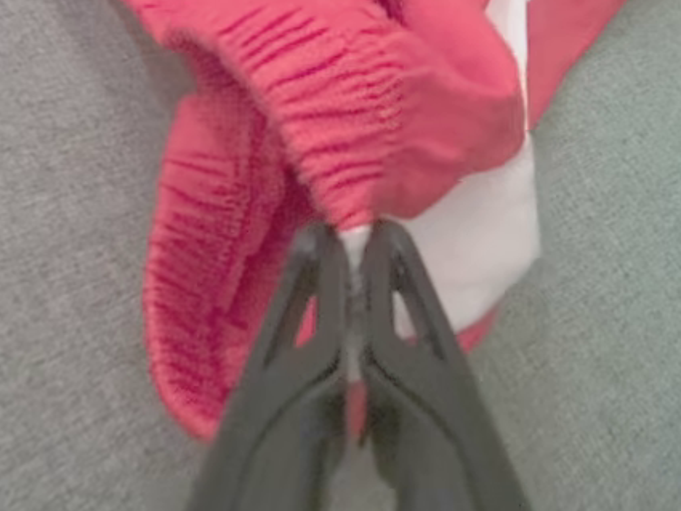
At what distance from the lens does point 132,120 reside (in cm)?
17.4

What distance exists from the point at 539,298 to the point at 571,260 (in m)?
0.019

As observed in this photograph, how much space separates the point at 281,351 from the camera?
83 mm

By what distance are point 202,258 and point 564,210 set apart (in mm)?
131

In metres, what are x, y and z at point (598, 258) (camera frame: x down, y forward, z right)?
(0.001, 0.222, 0.073)

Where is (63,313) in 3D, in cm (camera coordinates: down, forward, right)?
(1.0, 14.7, -5.1)

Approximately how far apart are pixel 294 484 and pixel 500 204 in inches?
3.36

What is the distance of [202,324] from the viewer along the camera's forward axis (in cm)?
12.9

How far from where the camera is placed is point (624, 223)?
0.766ft

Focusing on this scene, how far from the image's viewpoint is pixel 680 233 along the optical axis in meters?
0.246

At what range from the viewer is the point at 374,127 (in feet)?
0.332

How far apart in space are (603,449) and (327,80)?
133 millimetres

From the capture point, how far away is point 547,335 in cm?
19.9

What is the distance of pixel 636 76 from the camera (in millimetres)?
278

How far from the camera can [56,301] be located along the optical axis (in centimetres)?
14.8

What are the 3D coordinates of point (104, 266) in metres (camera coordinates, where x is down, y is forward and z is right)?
(0.002, 0.155, -0.046)
